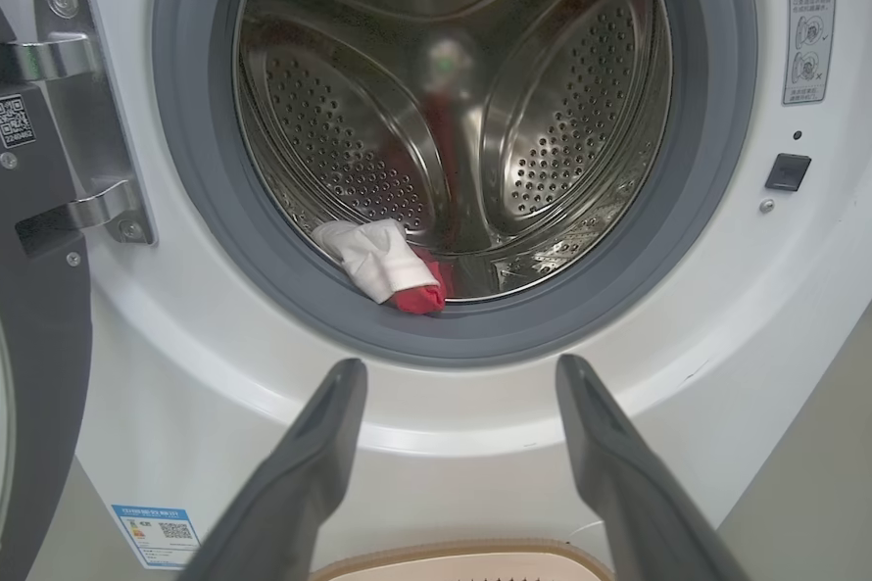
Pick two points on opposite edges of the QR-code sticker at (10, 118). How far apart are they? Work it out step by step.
True size ≈ 2.1 cm
Opposite edges: (3, 97), (21, 145)
Size in pixels = sqrt((21 - 3)^2 + (145 - 97)^2) = 51 px
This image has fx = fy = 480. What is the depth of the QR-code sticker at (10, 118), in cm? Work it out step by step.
Depth = focal length * true size / size in pixels = 480 * 2.1 / 51 = 19.8 cm
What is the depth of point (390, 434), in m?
0.386
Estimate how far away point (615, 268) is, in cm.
33.4
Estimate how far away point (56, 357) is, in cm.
23.9
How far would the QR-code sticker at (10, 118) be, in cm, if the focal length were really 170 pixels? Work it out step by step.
Depth = focal length * true size / size in pixels = 170 * 2.1 / 51 = 7.0 cm
